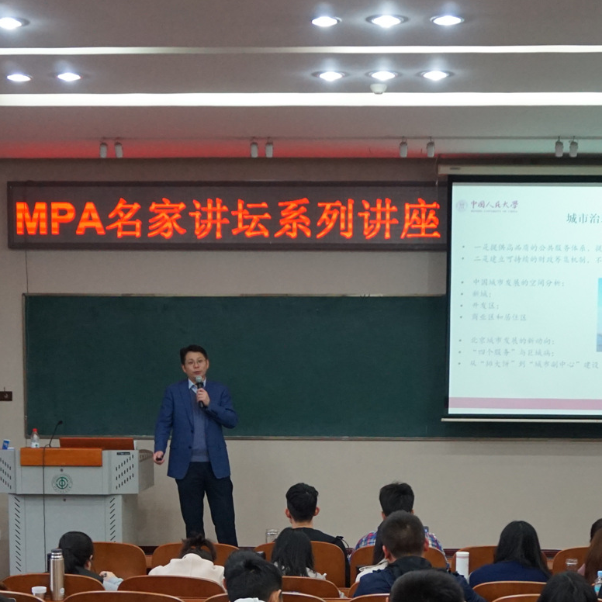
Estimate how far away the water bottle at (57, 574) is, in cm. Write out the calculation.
Edge pixels: (55, 548), (57, 601)
Real span ≈ 23.8 cm
Apparent span = √((57 - 55)² + (601 - 548)²) = 53 px
Focal length ≈ 1330 px
Distance from the camera = focal length · real span / apparent span = 1330 · 23.8 / 53 = 597.2 cm
